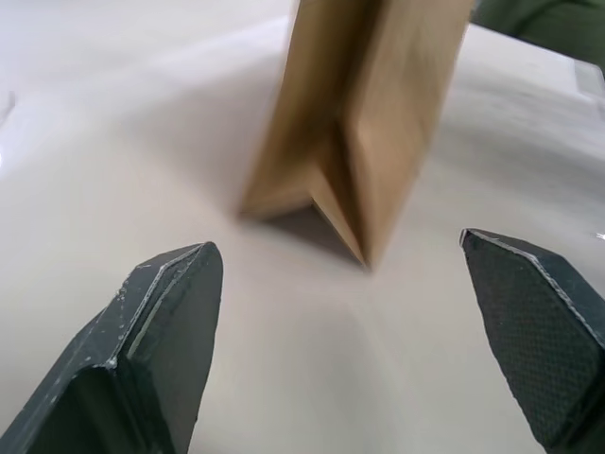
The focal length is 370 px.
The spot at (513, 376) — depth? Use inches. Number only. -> 3.0
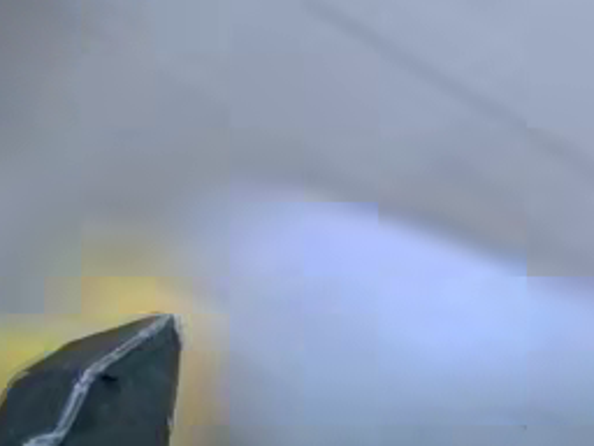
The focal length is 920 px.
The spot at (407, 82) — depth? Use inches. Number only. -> 7.4
